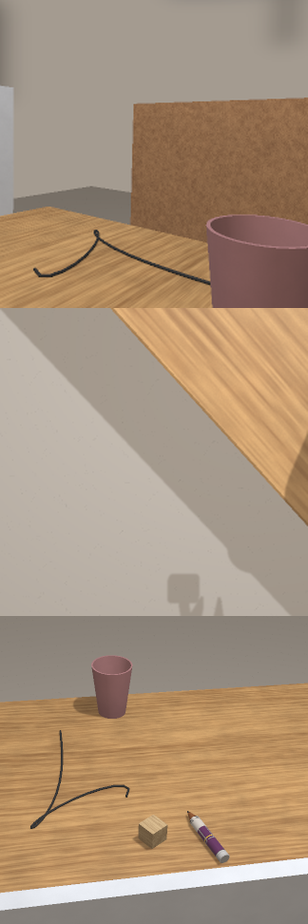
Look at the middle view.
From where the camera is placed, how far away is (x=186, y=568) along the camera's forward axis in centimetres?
135.6

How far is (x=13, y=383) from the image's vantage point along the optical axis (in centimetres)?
132.4

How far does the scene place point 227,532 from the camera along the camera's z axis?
131.8 cm

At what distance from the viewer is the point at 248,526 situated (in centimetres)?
130.6

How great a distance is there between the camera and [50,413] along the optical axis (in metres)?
1.325

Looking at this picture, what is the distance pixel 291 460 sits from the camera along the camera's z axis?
1.105 feet

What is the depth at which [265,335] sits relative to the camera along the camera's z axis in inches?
12.70

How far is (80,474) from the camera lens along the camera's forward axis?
4.418 feet

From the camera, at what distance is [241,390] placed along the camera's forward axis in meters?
0.333
